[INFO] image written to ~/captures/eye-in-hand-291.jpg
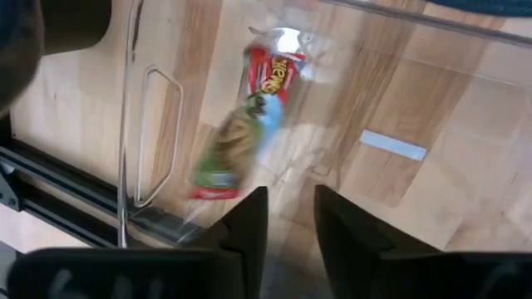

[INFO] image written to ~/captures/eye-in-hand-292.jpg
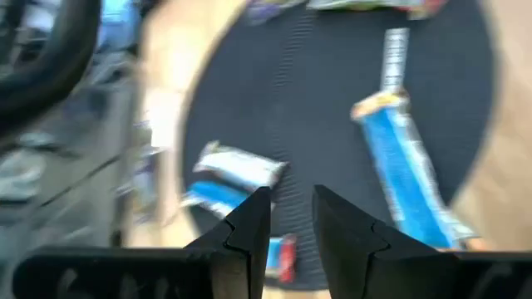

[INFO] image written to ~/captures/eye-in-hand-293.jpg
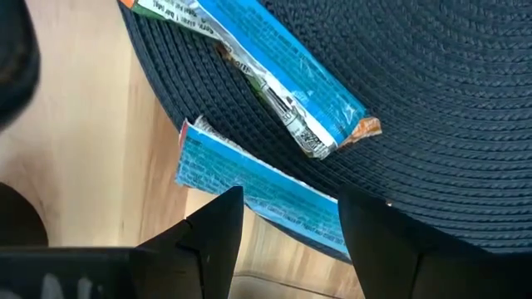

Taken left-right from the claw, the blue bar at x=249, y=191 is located 20 mm to the left.
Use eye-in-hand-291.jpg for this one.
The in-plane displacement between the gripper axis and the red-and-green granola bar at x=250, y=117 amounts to 24 mm to the left and 8 mm up.
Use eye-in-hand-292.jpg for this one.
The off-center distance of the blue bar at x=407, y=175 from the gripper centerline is 89 mm to the right.
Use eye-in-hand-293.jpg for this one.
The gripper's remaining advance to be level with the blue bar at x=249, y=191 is 29 mm.
